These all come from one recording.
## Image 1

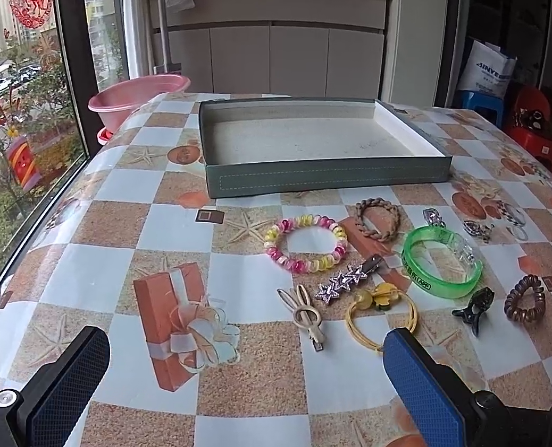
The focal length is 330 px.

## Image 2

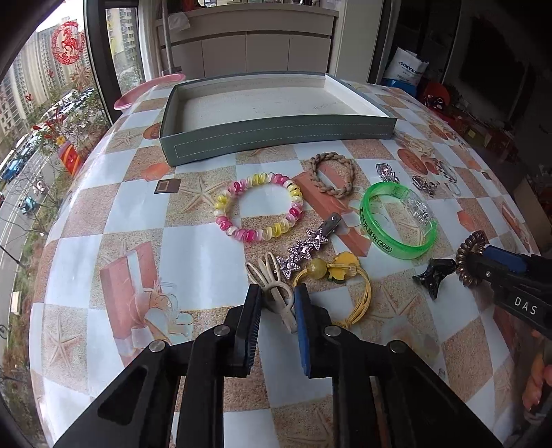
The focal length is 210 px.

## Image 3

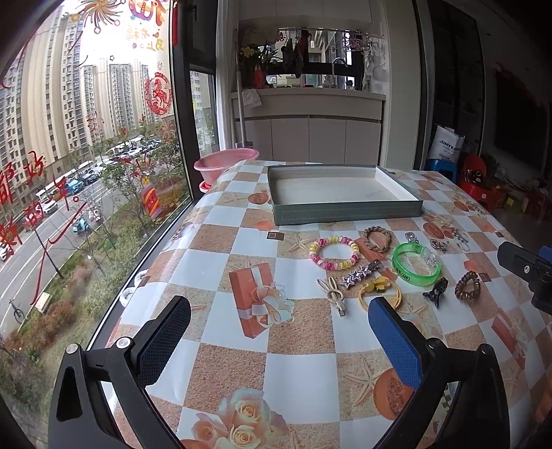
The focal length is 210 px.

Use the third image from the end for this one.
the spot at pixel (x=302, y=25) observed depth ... 137.3 centimeters
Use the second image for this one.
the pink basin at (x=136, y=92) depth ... 77.7 centimeters
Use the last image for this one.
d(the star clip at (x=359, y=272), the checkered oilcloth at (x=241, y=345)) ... 15.7 centimeters
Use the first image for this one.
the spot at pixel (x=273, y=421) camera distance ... 15.6 centimeters
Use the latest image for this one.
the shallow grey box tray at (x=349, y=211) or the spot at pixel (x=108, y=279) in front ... the shallow grey box tray at (x=349, y=211)
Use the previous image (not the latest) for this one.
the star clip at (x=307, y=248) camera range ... 14.2 centimeters
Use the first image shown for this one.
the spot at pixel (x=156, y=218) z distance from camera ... 28.5 centimeters
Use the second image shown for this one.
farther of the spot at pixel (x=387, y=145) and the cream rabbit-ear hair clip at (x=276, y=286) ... the spot at pixel (x=387, y=145)
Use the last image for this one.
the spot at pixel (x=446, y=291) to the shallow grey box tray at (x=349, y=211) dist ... 20.0 centimeters
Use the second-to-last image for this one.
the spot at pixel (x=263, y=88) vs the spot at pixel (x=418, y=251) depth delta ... 18.6 centimeters
